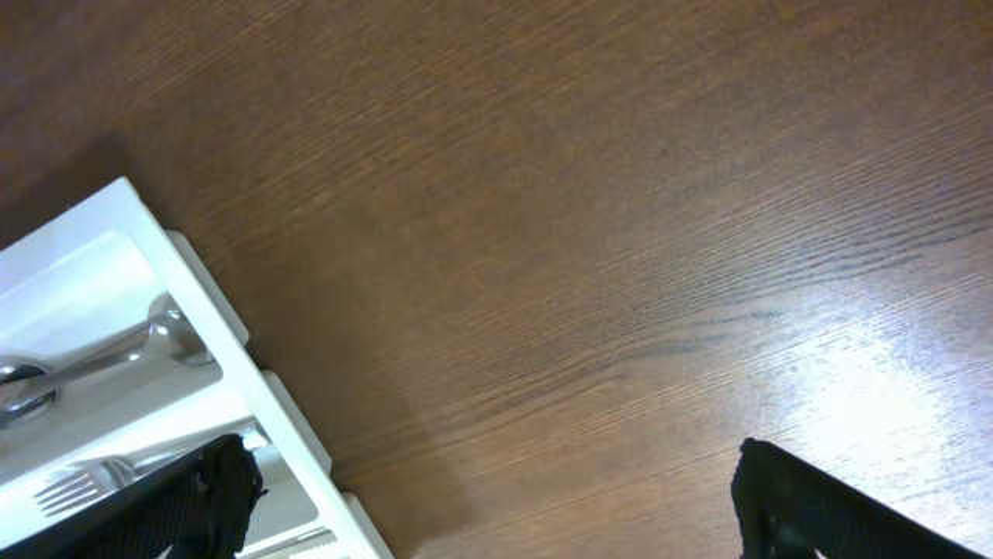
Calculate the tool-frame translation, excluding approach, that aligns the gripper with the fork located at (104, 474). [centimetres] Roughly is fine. left by 30; down by 22
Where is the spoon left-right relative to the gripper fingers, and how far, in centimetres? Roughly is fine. left by 23
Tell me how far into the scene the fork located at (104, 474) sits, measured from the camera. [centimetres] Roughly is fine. 38
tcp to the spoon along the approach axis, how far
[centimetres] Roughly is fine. 22
